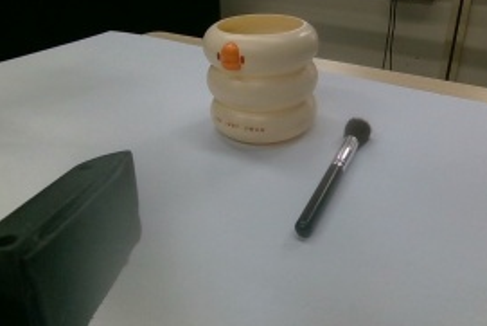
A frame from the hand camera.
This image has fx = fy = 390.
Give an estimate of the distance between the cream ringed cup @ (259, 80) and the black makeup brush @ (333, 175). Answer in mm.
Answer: The distance of the cream ringed cup @ (259, 80) from the black makeup brush @ (333, 175) is about 99 millimeters.
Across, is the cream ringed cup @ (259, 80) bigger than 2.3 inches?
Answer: Yes.
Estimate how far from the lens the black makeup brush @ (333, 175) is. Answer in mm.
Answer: Relative to the camera, the black makeup brush @ (333, 175) sits at a depth of 299 millimeters.
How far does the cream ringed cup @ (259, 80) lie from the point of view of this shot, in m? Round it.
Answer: The camera sees the cream ringed cup @ (259, 80) at a depth of 0.32 meters.
